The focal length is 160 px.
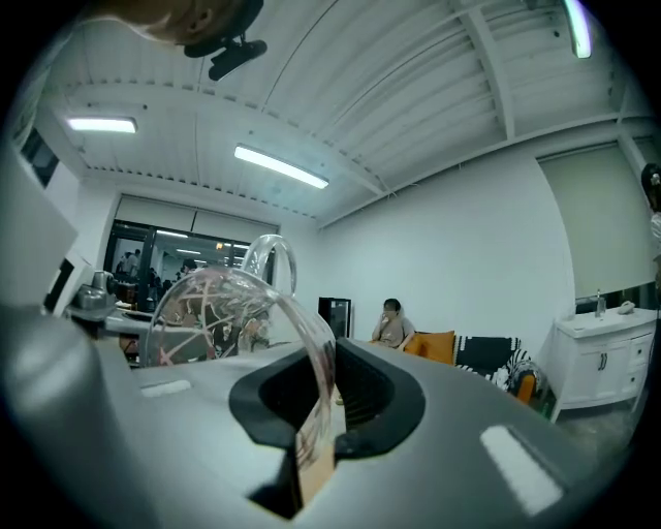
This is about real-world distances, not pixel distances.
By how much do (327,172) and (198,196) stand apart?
2387 millimetres

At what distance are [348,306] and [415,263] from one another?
1283mm

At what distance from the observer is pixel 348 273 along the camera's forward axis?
2776 millimetres

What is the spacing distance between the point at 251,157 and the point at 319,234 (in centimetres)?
241.3

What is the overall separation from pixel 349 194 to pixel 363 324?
2194 millimetres

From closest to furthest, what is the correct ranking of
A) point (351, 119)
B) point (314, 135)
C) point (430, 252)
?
point (351, 119)
point (314, 135)
point (430, 252)

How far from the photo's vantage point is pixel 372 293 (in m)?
2.31

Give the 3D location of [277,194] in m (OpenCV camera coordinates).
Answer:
(-1.011, -1.202, 2.638)

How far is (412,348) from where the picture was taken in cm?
131.8

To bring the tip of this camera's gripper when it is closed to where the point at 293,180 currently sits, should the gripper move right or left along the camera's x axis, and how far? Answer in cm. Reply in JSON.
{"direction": "left", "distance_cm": 60.4}

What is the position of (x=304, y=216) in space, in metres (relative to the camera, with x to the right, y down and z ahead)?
(-0.648, -1.004, 3.447)

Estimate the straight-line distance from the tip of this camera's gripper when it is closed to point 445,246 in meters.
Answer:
1.97

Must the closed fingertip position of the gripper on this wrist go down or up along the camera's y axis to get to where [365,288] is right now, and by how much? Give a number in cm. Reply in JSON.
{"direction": "down", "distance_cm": 39.9}

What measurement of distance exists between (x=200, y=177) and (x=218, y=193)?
0.49 m

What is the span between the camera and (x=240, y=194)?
2581 mm

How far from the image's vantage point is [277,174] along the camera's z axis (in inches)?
82.98

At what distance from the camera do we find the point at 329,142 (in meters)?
1.56

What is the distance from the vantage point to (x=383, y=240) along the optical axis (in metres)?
2.28

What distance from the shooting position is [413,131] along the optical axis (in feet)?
4.24

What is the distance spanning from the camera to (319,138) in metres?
1.52

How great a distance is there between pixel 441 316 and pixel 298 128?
259.4 centimetres

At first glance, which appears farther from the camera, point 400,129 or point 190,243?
point 190,243

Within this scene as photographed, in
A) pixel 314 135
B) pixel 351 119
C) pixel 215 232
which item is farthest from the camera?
pixel 215 232

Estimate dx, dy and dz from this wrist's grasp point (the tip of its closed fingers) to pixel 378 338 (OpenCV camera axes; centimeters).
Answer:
(57.4, 91.1, 166.1)

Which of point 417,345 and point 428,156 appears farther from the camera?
point 428,156

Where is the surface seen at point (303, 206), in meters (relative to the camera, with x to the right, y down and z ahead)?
(-0.599, -1.106, 3.041)

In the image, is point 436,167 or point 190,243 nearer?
point 436,167
